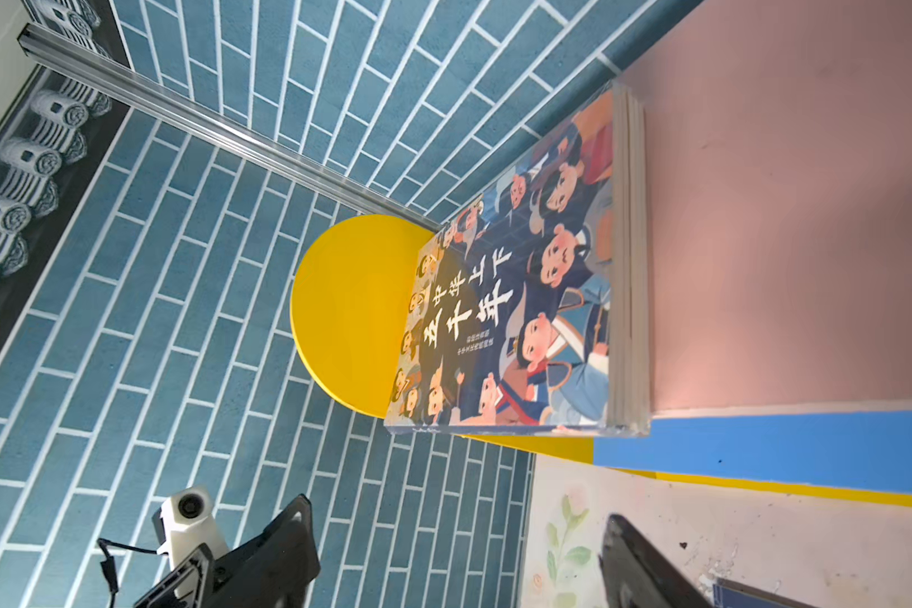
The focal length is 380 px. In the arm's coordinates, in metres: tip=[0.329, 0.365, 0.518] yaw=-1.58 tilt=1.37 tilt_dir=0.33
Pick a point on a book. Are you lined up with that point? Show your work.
Book: pixel (523, 355)
Where the gripper would land if lowered straight down: (685, 575)
Error right in the picture: about -0.028 m
Error up in the picture: about 0.095 m
Picture right, in the arm's axes = (cos(yaw), sin(yaw)) = (cos(-1.58), sin(-1.58)) = (-0.009, -1.000)
Picture up, in the arm's axes = (-sin(yaw), cos(yaw)) = (1.000, -0.009)
Move = error right * picture right + error up * picture up = -0.028 * (-0.009, -1.000) + 0.095 * (1.000, -0.009) = (0.095, 0.027) m
Goal = tip + move = (0.329, 0.365) + (0.095, 0.027) = (0.424, 0.392) m
Distance to move = sqrt(0.095^2 + 0.027^2) = 0.099 m
Lined up (within 0.02 m)? 0.099 >= 0.02, so no
